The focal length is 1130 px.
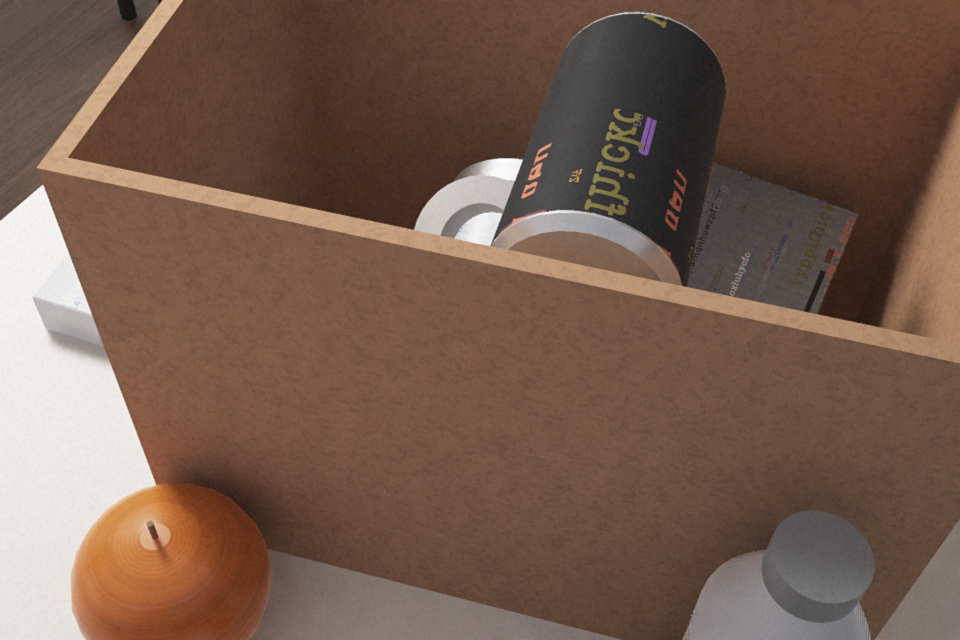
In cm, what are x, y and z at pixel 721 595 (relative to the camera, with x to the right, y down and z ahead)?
(7.8, 8.8, 36.4)

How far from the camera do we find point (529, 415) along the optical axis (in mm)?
378

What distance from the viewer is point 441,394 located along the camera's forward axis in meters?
0.382

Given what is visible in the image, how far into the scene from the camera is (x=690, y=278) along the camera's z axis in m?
0.525

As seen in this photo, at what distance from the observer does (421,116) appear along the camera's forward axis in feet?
1.810

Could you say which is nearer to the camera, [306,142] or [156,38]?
[156,38]

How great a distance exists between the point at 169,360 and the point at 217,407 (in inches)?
1.11

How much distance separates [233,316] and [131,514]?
0.365ft

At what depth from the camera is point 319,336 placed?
37.5 cm

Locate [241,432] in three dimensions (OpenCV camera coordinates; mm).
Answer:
(-92, 43, 437)

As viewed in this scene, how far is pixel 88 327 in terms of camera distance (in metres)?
0.570

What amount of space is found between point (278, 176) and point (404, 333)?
20.3 cm

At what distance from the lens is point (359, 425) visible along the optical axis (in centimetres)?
41.1

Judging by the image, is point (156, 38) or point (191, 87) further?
point (191, 87)

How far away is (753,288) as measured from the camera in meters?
0.516

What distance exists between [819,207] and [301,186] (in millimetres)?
252

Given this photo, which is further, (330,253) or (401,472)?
(401,472)

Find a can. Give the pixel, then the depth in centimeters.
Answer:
(621,151), 36.6 centimeters
